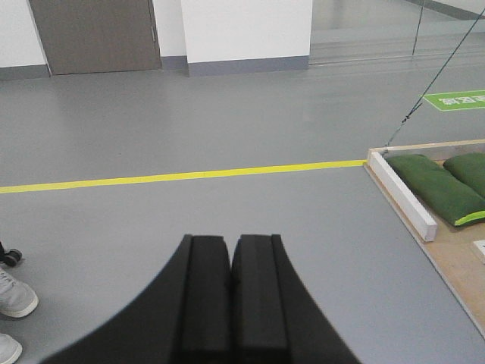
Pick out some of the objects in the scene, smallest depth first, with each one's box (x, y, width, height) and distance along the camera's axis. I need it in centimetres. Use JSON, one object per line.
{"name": "gray sneaker", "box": [0, 268, 39, 50], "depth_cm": 114.2}
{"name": "wooden board", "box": [365, 140, 120, 197], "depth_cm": 126.2}
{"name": "white wooden beam", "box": [368, 151, 69, 91], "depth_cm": 128.3}
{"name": "green sandbag", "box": [386, 155, 99, 71], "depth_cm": 136.6}
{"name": "green sandbag", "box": [443, 152, 42, 45], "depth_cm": 154.0}
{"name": "green floor sign", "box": [424, 90, 61, 21], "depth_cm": 233.8}
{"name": "brown door", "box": [30, 0, 131, 74], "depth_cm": 300.6}

